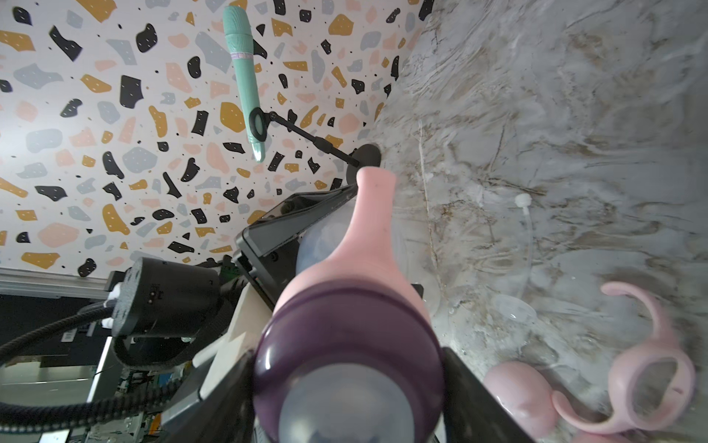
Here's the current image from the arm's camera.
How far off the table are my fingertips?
12.0 inches
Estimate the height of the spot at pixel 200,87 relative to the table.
14.8 inches
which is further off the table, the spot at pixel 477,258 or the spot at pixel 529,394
The spot at pixel 529,394
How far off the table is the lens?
14.7 inches
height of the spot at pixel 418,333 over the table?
12.0 inches
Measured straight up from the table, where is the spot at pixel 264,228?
12.5 inches
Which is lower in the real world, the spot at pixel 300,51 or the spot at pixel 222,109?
The spot at pixel 300,51
